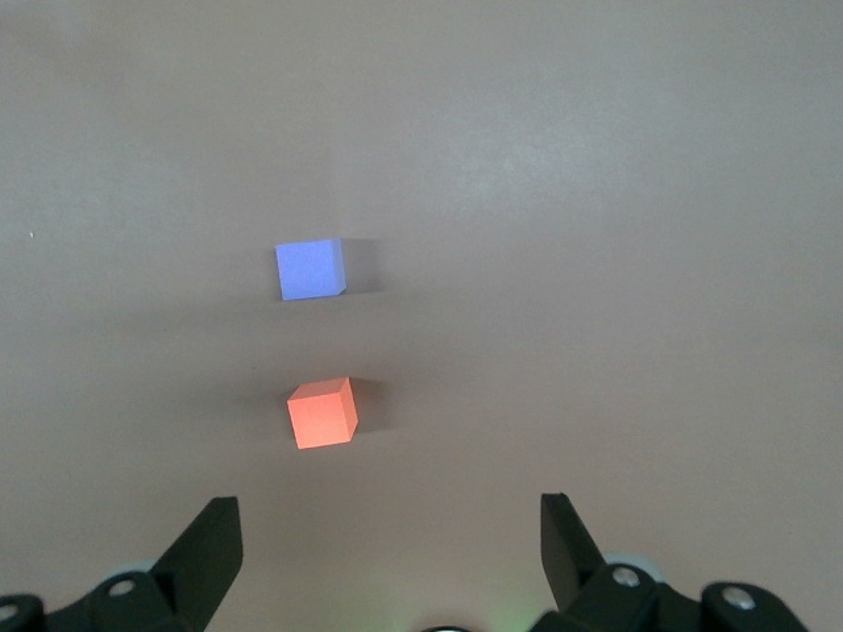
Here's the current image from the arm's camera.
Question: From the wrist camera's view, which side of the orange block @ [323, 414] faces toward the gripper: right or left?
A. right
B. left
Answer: A. right

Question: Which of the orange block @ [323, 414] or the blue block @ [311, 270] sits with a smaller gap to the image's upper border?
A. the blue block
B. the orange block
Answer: A. the blue block

